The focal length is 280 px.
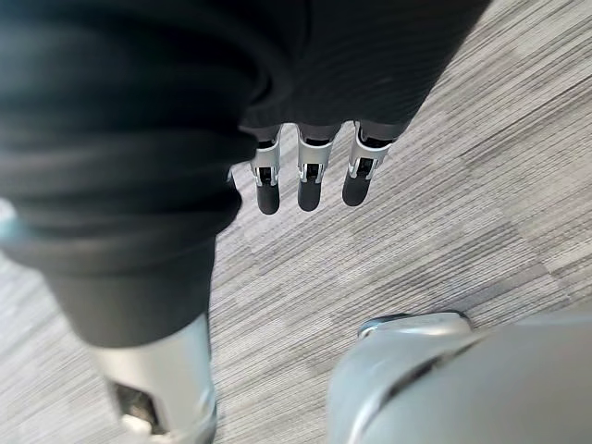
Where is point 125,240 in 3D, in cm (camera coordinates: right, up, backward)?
(-2.7, -0.1, -4.6)

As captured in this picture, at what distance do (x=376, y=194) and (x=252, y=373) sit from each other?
51.6cm

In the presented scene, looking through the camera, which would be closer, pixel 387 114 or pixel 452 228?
pixel 387 114

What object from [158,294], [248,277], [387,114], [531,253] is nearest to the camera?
[158,294]

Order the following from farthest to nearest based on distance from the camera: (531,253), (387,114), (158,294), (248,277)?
(248,277)
(531,253)
(387,114)
(158,294)

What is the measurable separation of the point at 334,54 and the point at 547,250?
0.632m

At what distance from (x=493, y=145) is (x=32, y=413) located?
64.24 inches

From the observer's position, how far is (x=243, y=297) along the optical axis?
723 millimetres

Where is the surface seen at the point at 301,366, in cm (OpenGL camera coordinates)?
(2.5, -30.3, -63.7)

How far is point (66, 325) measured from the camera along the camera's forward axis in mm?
971

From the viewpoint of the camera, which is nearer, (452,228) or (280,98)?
(280,98)

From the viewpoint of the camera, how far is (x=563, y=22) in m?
0.519

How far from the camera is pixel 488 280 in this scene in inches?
20.85

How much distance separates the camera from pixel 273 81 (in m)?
0.056

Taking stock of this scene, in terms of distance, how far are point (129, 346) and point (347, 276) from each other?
1.937 feet

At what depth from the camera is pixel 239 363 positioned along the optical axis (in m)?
0.705

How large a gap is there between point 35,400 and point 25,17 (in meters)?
1.458

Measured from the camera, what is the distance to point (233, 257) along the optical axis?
2.472 ft

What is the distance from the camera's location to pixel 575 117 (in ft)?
1.632

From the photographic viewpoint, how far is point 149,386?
6.8 cm

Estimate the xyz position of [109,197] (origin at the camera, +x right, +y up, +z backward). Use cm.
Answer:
(-2.7, 0.5, -4.2)

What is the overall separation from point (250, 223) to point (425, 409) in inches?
23.19

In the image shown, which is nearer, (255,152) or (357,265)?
(255,152)
